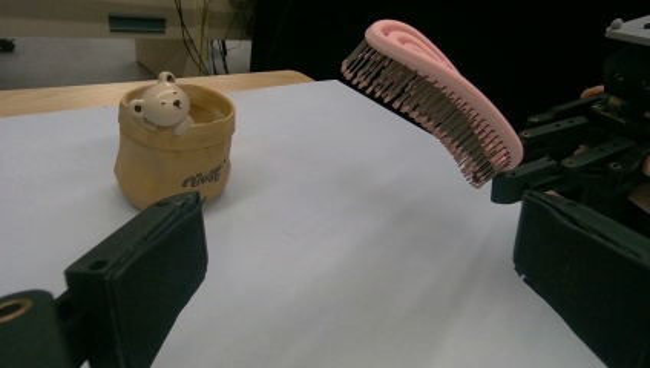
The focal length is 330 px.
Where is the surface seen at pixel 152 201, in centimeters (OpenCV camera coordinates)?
(-12.4, 1.2, 23.8)

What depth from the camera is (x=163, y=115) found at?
198 mm

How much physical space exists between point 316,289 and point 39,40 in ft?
7.538

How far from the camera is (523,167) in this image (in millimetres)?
214

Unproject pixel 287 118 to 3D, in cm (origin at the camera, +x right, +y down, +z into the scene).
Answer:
(-5.1, -8.8, 44.6)

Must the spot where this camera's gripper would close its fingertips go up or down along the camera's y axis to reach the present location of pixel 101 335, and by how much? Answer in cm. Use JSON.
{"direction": "down", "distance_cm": 1.9}

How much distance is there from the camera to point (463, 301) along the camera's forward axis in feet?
0.880

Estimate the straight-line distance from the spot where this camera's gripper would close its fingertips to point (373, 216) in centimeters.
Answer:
21.6

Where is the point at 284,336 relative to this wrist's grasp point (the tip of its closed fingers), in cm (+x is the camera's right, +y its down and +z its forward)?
(-3.5, 8.6, 9.0)

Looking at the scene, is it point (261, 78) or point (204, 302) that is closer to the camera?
point (204, 302)

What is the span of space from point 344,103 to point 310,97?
0.192ft

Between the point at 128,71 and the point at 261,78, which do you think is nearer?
the point at 261,78

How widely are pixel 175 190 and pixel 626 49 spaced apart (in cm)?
31.7

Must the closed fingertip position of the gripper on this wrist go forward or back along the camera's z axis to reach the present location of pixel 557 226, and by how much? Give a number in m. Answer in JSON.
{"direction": "back", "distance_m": 0.037}

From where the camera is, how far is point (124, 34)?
1285 mm

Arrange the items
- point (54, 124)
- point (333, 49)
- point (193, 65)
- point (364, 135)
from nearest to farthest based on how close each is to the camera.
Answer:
point (54, 124) → point (364, 135) → point (333, 49) → point (193, 65)

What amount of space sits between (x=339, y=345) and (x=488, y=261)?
185 mm

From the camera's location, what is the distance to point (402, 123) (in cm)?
54.9

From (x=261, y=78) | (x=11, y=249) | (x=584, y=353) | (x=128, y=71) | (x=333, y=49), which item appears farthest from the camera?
(x=128, y=71)

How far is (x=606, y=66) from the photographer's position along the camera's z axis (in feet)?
0.742

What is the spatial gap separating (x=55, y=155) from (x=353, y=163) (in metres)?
0.285

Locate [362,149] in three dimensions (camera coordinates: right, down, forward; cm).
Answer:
(4.8, -4.5, 43.2)

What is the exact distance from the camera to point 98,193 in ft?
0.827

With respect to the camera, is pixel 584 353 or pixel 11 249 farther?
pixel 584 353

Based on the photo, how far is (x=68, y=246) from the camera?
0.211m

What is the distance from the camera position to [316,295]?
234mm

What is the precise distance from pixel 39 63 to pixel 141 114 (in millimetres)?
1925
